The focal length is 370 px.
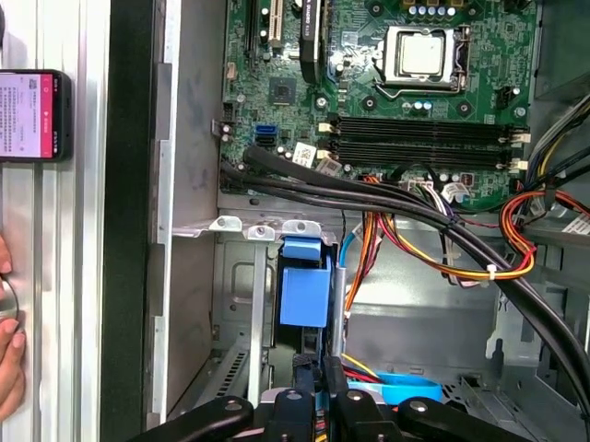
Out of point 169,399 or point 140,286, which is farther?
point 169,399

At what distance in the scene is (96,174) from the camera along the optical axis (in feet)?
1.092

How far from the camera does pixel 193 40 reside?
0.784ft

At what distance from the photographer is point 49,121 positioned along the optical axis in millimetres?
319

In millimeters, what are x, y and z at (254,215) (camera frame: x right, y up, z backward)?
(-35, 9, -316)

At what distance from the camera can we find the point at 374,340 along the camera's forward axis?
32.2cm

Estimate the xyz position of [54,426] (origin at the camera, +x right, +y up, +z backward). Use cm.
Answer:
(-23.2, -19.4, -34.8)

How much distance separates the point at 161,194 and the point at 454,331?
0.277 metres

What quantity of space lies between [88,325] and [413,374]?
0.997ft

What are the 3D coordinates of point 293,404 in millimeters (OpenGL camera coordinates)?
(0, -52, -105)

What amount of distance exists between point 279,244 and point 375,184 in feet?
0.322

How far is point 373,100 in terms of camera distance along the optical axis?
294 mm

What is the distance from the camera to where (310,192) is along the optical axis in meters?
0.233

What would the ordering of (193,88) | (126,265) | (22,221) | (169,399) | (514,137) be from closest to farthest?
(126,265) < (169,399) < (193,88) < (514,137) < (22,221)

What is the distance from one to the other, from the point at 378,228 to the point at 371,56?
147mm

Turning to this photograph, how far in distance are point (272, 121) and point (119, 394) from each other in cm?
22.3

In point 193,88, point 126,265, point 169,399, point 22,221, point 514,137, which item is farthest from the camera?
point 22,221

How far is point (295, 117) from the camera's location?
299 millimetres

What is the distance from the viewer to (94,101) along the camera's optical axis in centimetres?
32.9

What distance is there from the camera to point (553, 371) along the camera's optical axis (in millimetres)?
303

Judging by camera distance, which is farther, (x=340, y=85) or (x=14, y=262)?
(x=14, y=262)

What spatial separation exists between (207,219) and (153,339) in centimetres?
14.6

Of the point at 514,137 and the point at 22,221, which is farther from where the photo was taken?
the point at 22,221
